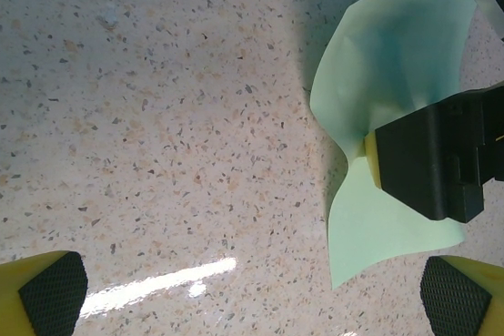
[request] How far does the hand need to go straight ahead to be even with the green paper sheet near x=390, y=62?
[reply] Still 6.9 inches.
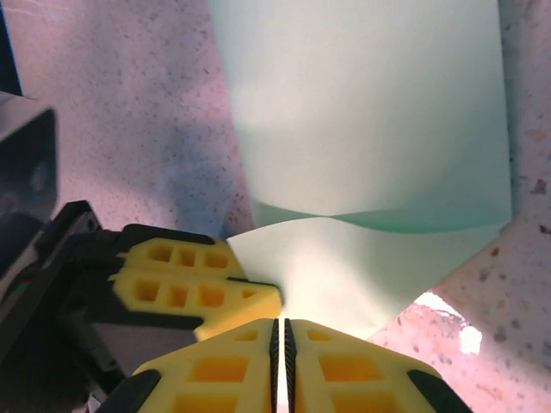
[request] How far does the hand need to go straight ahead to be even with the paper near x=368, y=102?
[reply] Still 1.4 inches.
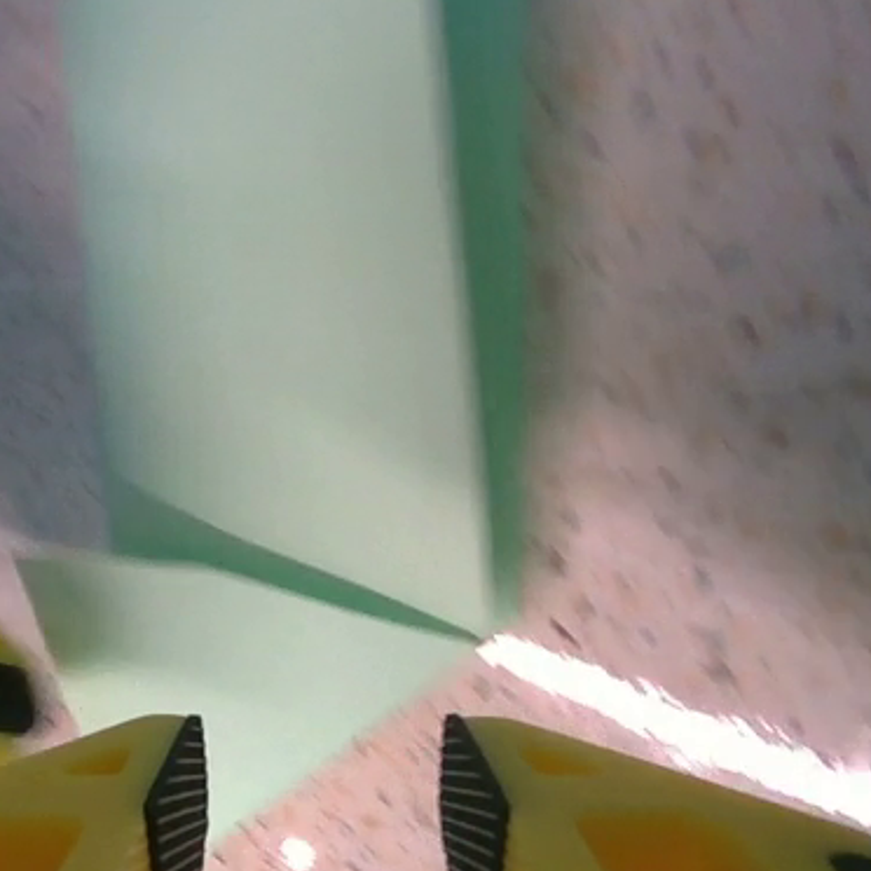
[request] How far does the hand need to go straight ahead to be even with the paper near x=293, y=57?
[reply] Still 3.3 inches.
